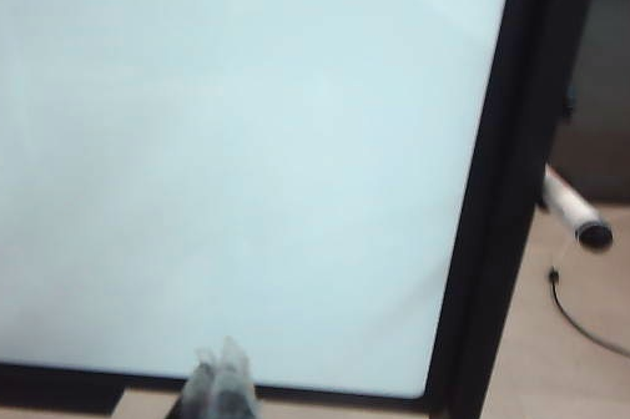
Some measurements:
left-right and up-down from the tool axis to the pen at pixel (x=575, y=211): Right: 6 inches and down: 4 inches.
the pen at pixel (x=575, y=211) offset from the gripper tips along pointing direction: 7 inches.
